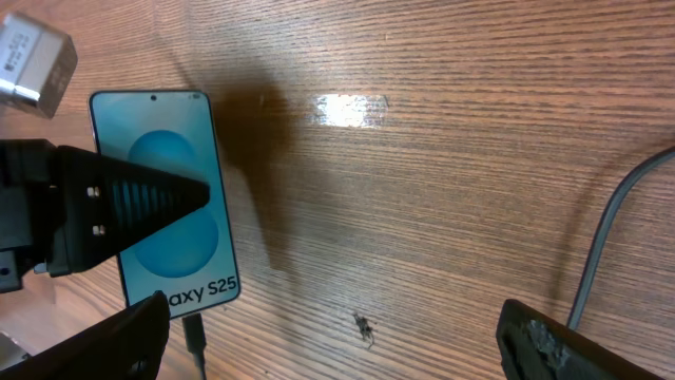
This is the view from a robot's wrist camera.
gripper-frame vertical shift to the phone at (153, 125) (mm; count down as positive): -25
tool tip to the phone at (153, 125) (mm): 156
